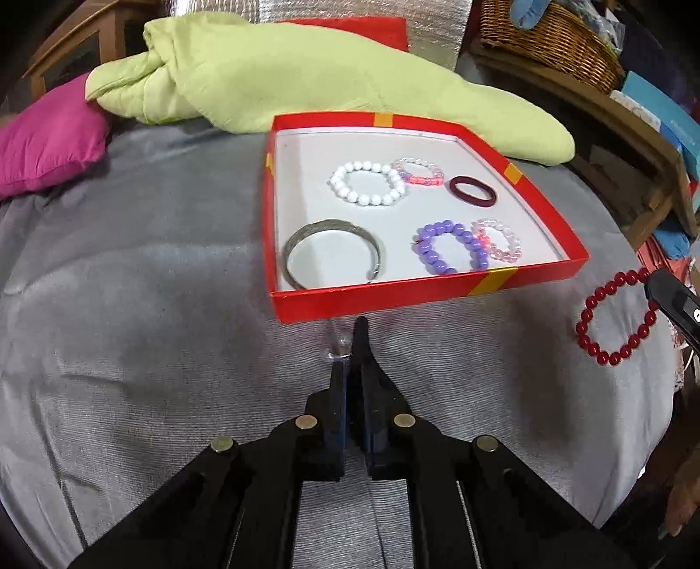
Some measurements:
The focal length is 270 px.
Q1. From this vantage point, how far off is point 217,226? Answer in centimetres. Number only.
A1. 18.9

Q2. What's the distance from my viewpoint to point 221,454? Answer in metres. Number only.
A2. 0.061

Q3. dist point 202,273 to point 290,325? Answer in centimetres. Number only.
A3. 7.6

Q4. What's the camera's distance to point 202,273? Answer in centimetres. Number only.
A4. 16.3

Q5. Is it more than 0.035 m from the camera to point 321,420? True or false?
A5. true

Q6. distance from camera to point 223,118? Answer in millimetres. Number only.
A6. 259

